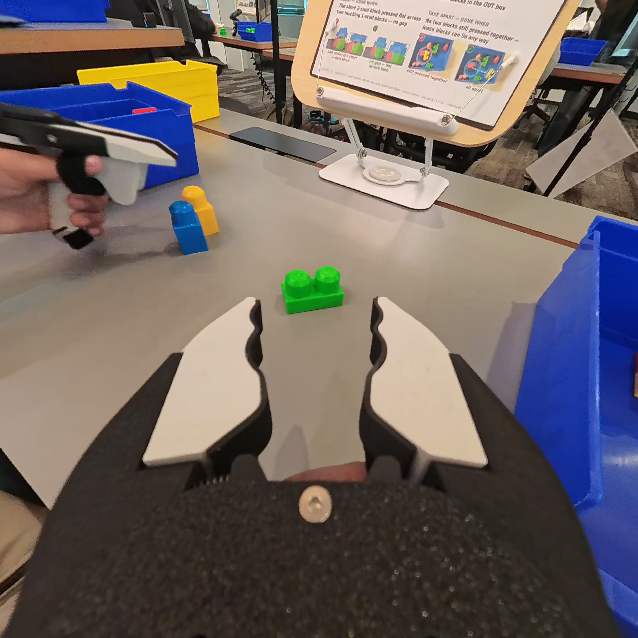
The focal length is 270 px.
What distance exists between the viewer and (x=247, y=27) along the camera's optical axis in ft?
7.441

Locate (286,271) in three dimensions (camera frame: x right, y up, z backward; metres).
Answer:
(-0.040, 0.059, -0.336)

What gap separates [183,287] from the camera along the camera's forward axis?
30.7 centimetres

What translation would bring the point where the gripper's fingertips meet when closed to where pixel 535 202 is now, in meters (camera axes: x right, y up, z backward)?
(0.407, 0.210, -0.359)

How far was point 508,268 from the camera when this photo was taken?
366 millimetres

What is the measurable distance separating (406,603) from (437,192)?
0.573 metres

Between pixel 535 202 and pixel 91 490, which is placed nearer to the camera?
pixel 91 490

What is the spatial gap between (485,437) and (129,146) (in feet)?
1.109

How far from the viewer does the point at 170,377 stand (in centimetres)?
8.1

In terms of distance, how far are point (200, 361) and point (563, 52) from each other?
2.619 metres

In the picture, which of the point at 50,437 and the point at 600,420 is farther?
the point at 600,420

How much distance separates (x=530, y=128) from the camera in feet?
11.761

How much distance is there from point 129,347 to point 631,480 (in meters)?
0.425

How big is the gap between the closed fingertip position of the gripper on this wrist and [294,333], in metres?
0.135

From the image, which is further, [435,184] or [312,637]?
[435,184]

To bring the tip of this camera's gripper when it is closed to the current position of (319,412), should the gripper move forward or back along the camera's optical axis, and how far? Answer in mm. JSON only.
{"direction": "forward", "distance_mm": 79}

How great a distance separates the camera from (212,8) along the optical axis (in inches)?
165.55

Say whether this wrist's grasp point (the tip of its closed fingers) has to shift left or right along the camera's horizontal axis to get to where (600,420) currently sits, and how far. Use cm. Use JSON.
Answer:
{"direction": "right", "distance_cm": 24.1}

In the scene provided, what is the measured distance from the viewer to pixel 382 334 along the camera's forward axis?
100 mm

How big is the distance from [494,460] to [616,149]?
2.490 m

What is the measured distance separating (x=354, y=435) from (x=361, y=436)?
14.4 cm

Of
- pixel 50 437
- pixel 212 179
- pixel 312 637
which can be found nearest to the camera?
pixel 312 637

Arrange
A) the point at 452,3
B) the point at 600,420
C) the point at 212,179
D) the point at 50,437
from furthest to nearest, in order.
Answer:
1. the point at 212,179
2. the point at 452,3
3. the point at 600,420
4. the point at 50,437

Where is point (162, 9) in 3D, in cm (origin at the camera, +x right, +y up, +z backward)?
(-100.6, 199.0, -171.9)

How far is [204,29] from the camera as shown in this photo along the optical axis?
7.617ft

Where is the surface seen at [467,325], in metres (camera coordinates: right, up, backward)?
(0.163, -0.007, -0.294)

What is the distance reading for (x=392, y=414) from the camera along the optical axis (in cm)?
7.0
